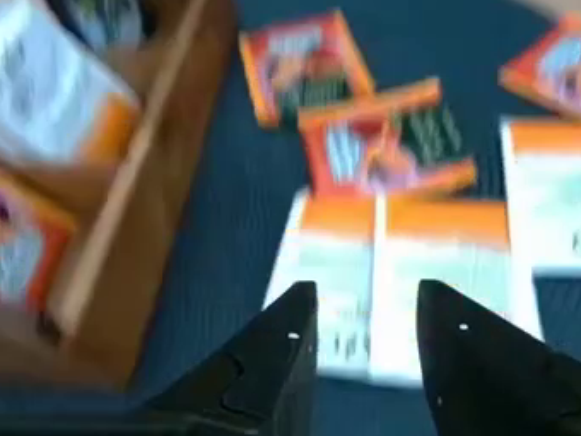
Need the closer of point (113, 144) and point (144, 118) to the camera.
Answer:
point (144, 118)
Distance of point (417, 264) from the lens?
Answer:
~0.23 m
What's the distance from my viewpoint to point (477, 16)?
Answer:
~0.32 m
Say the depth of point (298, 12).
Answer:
~0.35 m
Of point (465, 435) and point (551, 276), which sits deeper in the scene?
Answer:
point (551, 276)
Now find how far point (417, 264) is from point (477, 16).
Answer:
~0.18 m
